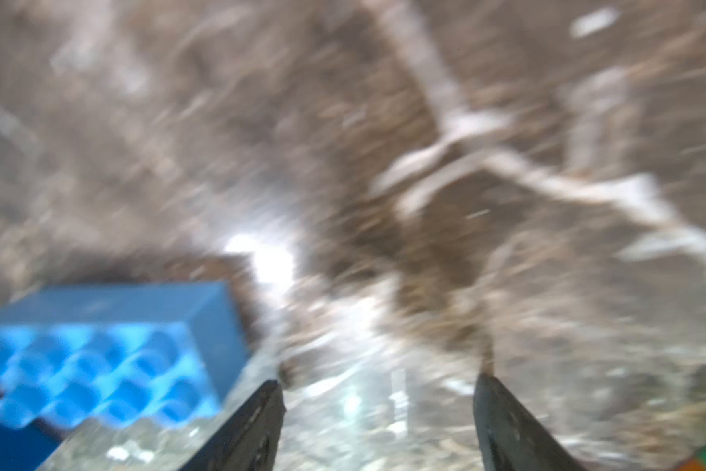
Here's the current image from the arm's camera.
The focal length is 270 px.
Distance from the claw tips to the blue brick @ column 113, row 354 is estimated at 7.9 centimeters.
